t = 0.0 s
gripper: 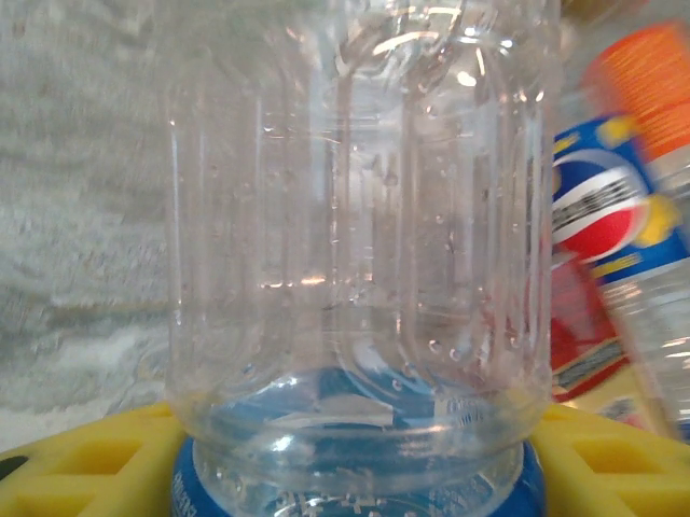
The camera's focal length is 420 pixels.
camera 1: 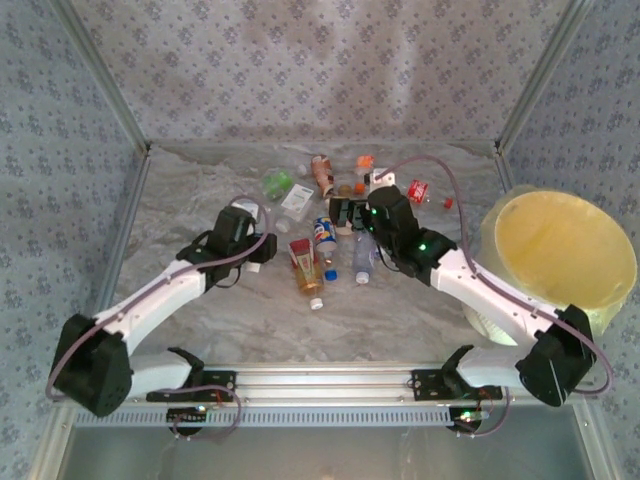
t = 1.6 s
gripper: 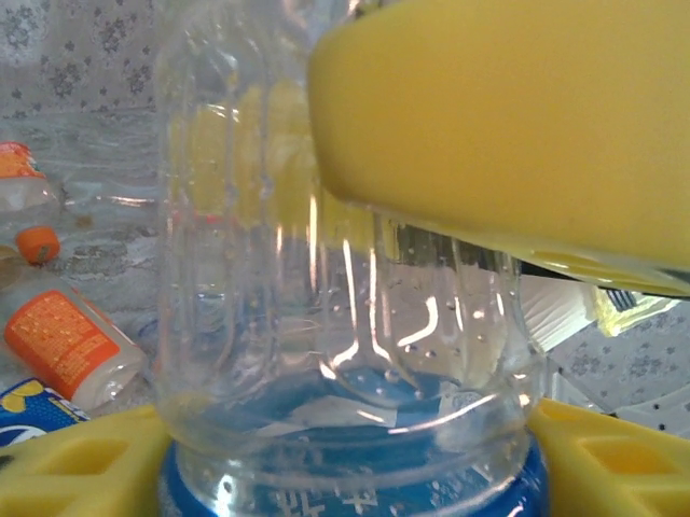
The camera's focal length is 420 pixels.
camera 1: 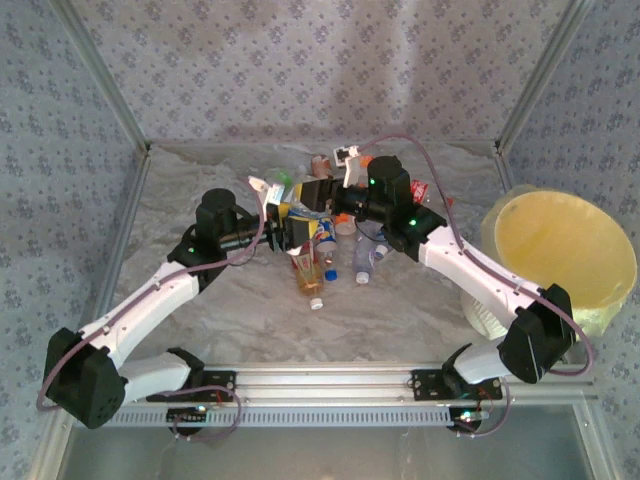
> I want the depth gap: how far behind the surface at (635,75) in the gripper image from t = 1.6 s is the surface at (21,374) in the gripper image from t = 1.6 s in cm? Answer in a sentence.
The surface at (21,374) in the gripper image from t = 1.6 s is farther by 27.5 centimetres.
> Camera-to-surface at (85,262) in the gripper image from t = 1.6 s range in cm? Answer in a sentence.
It's about 41.3 centimetres away.
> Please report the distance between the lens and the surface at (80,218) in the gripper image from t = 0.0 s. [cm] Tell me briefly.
Looks like 21.7 centimetres.
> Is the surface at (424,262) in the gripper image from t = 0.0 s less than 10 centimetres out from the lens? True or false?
False
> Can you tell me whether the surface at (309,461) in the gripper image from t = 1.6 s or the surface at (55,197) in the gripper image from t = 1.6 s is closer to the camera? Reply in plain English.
The surface at (309,461) in the gripper image from t = 1.6 s, it seems.
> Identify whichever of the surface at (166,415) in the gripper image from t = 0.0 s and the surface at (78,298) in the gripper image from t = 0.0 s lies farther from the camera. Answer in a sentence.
The more distant is the surface at (78,298) in the gripper image from t = 0.0 s.
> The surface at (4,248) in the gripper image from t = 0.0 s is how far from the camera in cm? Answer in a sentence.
It's about 20.8 centimetres away.
